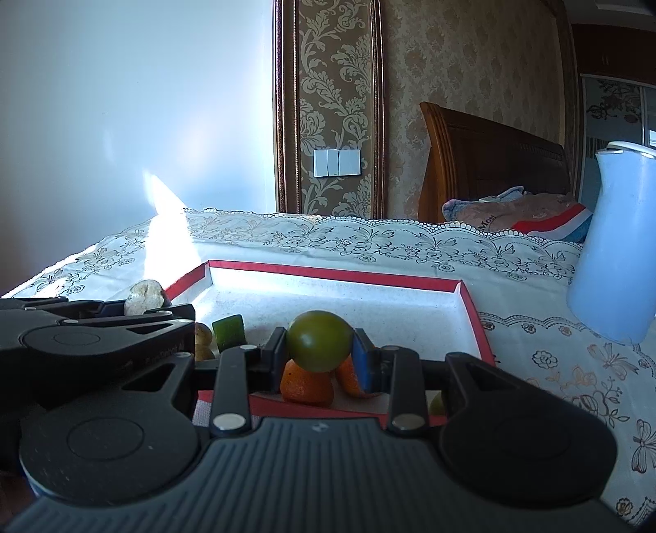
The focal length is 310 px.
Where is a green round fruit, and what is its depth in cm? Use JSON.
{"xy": [320, 337], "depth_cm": 12.9}
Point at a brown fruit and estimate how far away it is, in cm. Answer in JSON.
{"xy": [306, 387], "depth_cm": 18.4}
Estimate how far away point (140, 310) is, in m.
0.168
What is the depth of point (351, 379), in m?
0.204
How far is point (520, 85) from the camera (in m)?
1.383
